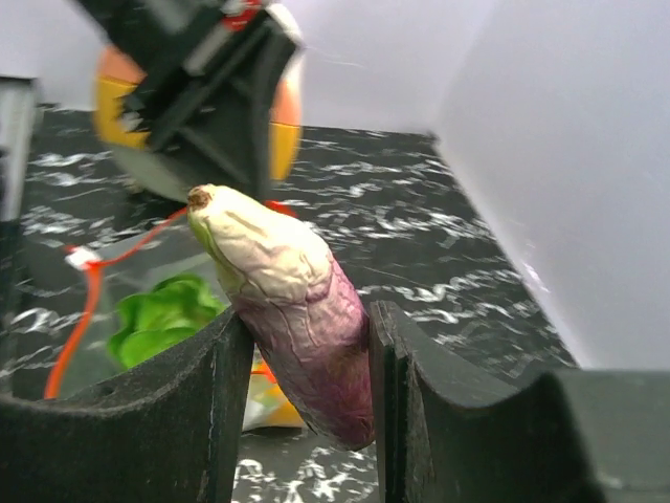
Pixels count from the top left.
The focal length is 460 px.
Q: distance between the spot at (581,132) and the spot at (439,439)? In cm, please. Roughly 73.4 cm.
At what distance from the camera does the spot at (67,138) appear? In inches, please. Close to 25.6 in.
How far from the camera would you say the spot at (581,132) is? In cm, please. Depth: 67.5 cm.
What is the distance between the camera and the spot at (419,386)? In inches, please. Depth: 3.2 in.
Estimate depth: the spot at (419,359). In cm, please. Close to 9.1 cm.
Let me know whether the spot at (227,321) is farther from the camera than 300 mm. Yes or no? No.
